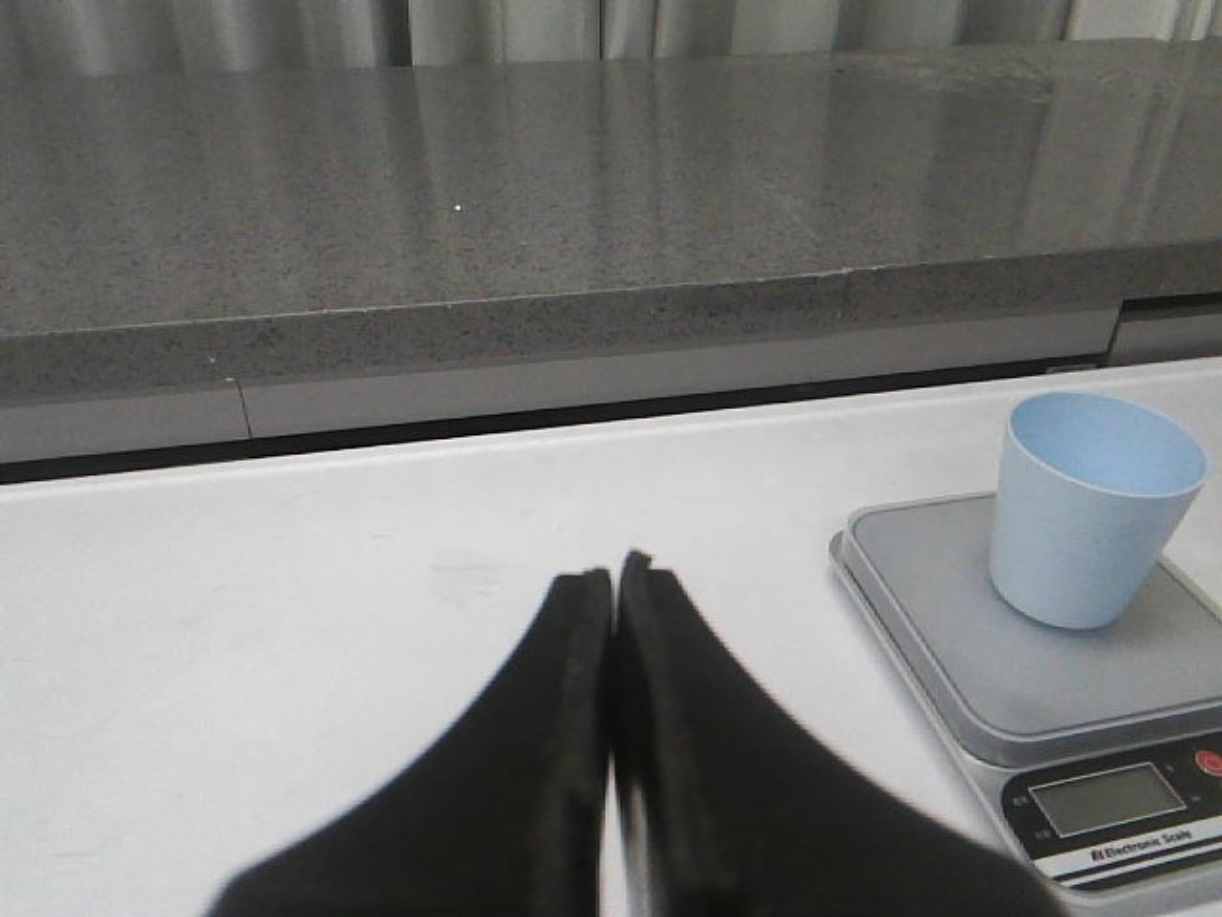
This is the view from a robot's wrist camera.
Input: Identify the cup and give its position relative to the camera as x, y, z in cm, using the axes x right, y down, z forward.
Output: [18.4, 3.4, 35.9]
